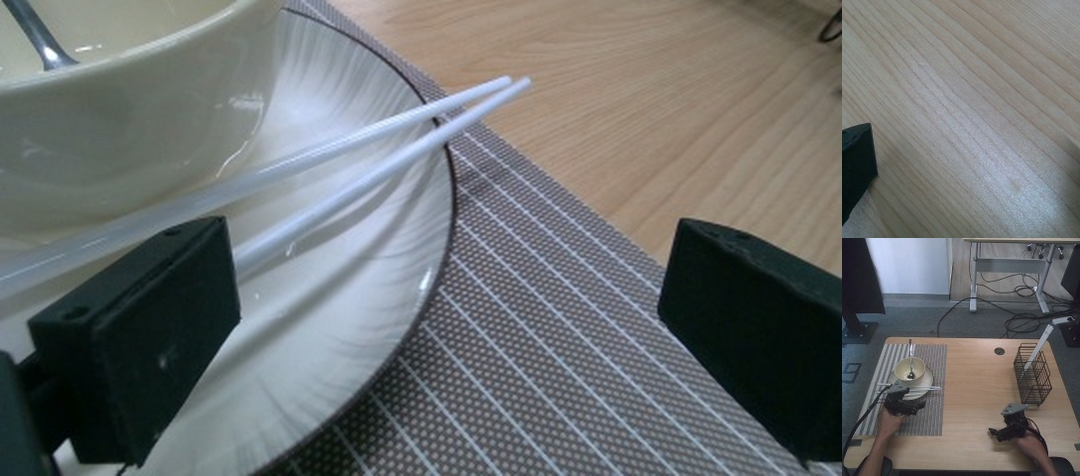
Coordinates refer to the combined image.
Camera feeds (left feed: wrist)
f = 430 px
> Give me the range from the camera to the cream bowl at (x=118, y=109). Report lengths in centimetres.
7.5 centimetres
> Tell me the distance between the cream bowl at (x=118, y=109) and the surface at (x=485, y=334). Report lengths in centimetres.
10.8 centimetres
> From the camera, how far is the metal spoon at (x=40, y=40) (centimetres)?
12.1 centimetres
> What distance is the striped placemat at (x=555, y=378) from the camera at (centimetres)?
12.9 centimetres
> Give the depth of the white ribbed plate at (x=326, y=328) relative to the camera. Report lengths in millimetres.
118 millimetres
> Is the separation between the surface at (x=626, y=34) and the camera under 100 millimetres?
no
